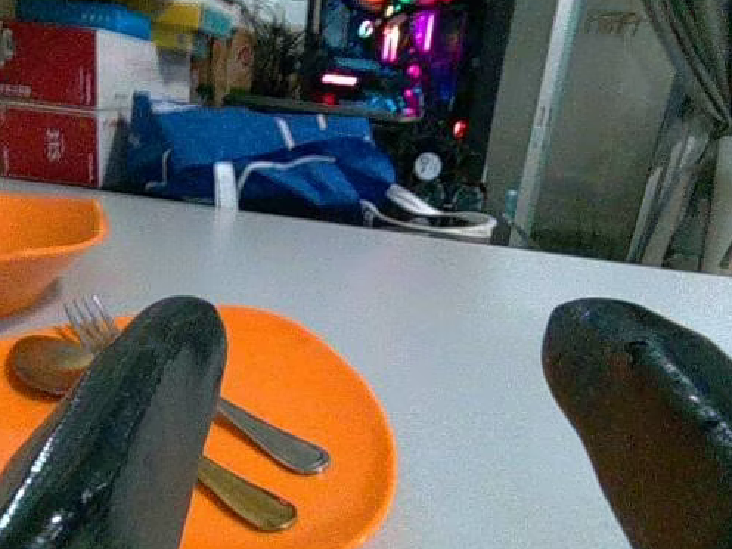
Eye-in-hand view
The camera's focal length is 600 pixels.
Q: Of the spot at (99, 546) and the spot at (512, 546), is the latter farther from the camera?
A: Yes.
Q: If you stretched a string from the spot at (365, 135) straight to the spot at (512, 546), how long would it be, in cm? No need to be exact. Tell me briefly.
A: ~65 cm
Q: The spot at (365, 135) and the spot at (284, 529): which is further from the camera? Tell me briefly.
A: My answer is the spot at (365, 135).
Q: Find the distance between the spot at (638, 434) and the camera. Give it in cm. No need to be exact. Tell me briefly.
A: About 8 cm.
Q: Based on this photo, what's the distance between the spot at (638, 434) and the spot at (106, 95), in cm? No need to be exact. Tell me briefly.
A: The distance is about 85 cm.
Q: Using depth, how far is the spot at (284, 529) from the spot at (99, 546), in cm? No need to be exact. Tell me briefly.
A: 17 cm or so.
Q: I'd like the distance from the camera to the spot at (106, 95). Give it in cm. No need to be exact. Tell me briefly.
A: Close to 79 cm.
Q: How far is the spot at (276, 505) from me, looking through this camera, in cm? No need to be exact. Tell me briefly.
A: I'd say 22 cm.
